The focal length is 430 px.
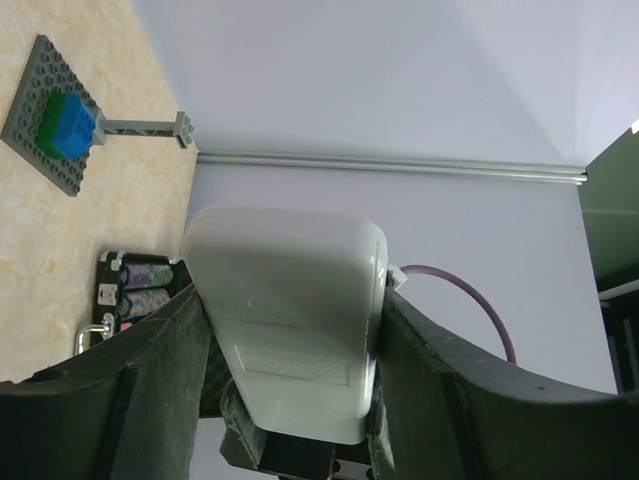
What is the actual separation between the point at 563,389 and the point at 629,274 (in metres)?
2.679

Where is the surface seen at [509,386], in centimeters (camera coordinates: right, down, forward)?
(3.3, 2.6, 7.8)

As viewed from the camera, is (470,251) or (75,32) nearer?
(75,32)

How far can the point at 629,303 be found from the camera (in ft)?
7.910

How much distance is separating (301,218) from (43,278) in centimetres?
47.3

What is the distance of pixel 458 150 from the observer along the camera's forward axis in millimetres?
1041

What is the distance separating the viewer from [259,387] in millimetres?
163

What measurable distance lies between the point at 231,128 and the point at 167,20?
31.1cm

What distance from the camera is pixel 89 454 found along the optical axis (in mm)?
64

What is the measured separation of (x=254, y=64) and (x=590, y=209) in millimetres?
1857

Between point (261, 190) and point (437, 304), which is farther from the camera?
point (261, 190)

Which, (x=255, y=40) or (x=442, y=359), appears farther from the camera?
(x=255, y=40)

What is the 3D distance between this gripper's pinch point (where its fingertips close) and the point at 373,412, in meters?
0.060

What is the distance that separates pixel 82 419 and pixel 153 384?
0.034 meters

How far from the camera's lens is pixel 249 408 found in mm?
181

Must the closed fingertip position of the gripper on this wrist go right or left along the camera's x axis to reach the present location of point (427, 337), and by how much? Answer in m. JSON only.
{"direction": "right", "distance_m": 0.036}

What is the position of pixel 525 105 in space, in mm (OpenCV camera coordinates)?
(407, -266, 878)

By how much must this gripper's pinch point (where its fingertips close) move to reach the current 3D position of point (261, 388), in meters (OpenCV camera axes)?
(-0.012, 0.037, 0.015)

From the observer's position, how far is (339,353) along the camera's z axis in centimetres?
13.5

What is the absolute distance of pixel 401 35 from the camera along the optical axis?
28.42 inches

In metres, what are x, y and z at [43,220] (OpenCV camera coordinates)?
(-0.309, -0.022, 0.460)

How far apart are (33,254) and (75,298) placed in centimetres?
10.4

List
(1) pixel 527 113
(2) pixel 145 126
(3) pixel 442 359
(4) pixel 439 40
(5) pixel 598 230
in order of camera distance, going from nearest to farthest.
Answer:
(3) pixel 442 359 < (2) pixel 145 126 < (4) pixel 439 40 < (1) pixel 527 113 < (5) pixel 598 230

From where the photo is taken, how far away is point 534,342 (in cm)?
95.6

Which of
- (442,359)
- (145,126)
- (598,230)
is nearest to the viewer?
(442,359)

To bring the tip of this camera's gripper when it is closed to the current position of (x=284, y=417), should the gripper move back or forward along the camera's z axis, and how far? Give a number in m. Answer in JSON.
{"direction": "forward", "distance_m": 0.031}

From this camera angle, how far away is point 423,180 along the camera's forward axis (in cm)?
108.9
